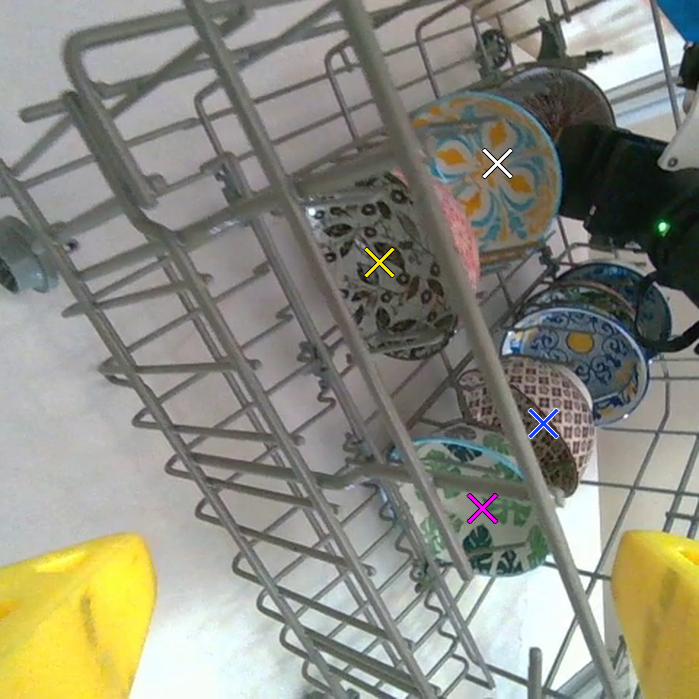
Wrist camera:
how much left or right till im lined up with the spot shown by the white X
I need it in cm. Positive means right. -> +8.2
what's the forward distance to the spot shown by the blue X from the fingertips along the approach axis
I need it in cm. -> 25.4
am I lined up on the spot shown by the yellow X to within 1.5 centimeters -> nope
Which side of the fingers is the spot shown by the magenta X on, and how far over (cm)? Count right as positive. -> +7.8
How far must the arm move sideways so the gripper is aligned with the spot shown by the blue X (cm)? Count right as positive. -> +11.0
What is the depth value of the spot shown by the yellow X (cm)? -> 36.2
